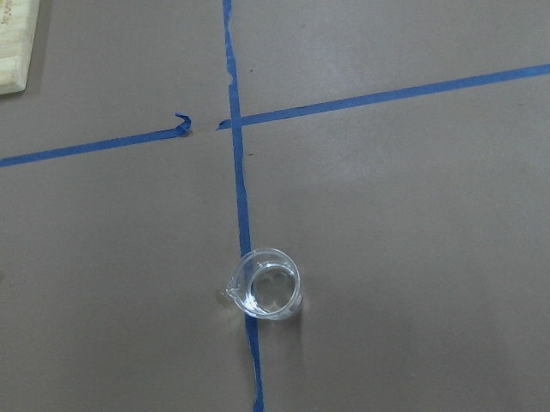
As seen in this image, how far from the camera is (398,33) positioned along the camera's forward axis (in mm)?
403

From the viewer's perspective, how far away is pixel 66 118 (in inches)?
16.81

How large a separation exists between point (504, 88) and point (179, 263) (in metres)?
0.340

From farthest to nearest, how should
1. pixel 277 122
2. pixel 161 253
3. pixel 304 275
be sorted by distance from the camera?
pixel 277 122 → pixel 161 253 → pixel 304 275

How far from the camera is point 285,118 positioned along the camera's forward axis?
0.390 metres

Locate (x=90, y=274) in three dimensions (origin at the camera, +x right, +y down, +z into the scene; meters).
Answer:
(-0.171, 0.064, 0.367)

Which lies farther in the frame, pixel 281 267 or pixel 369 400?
pixel 281 267

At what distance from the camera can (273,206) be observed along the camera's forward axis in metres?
0.363

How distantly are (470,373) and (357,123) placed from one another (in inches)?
9.08

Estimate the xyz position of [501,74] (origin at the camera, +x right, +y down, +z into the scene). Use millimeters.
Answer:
(212, -123, 373)

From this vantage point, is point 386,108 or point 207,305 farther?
point 386,108

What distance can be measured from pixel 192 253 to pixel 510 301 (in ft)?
0.873

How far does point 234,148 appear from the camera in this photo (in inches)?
15.26

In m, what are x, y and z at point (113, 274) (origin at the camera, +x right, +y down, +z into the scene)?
(-0.149, 0.064, 0.364)

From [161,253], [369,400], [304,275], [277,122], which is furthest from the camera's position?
[277,122]

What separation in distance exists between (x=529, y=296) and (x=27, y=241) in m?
0.450

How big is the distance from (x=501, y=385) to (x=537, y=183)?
0.552 ft

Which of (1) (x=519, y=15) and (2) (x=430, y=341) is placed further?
(1) (x=519, y=15)

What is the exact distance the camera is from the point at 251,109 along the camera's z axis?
0.399 metres

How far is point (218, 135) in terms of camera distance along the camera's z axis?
15.54 inches

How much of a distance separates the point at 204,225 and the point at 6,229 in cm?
20.4

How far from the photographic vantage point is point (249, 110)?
15.70 inches

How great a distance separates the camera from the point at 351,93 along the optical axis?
389 mm
